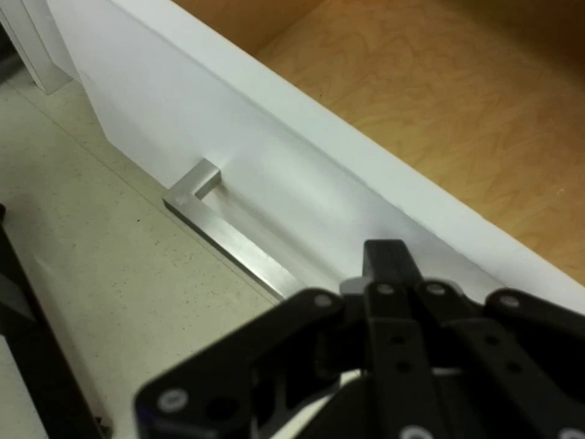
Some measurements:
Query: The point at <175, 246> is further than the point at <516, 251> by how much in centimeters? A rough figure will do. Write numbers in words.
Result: Ninety-six centimetres.
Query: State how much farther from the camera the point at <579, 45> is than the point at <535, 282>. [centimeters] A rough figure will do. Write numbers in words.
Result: Twenty-eight centimetres.
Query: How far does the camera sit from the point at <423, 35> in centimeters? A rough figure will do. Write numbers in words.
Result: Forty-one centimetres.
